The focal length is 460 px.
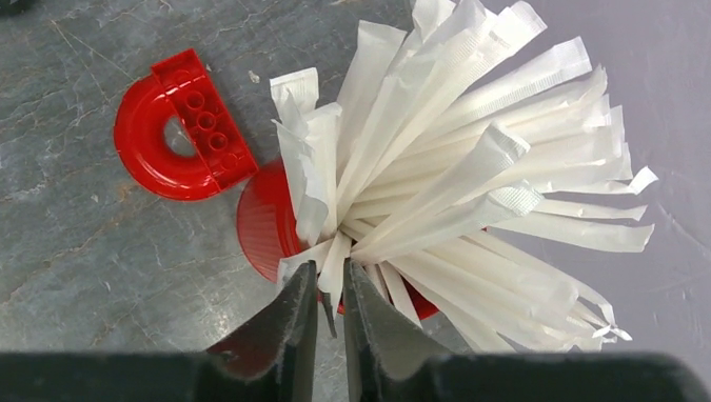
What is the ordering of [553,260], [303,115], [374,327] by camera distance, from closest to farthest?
[374,327] < [303,115] < [553,260]

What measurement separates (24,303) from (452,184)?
11.29 inches

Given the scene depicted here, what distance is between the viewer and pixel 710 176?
26.9 cm

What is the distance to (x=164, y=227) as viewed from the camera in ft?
1.047

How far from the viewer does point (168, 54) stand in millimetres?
328

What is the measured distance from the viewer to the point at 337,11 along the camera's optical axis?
383 millimetres

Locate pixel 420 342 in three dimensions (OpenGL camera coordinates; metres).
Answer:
(0.012, -0.026, -0.083)

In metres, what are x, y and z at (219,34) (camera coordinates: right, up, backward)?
(-0.103, 0.126, -0.343)

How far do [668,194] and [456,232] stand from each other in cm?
20.8

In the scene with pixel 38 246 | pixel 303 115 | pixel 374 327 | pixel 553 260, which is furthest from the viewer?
pixel 553 260

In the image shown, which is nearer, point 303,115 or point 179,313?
point 303,115

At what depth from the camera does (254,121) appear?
350 millimetres

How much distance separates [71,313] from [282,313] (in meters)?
0.267

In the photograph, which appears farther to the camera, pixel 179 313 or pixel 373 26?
pixel 179 313

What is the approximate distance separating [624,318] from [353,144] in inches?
11.24

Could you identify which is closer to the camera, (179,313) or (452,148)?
(452,148)

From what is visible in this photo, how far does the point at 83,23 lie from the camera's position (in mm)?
307

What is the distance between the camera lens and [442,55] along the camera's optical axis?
154mm

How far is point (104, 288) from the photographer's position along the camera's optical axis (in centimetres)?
30.1

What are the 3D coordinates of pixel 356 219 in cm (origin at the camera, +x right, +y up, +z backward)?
(0.0, -0.8, -19.1)

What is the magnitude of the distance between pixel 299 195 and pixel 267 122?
0.699ft

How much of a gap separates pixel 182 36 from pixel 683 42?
31.9 centimetres

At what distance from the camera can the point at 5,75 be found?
0.287 m
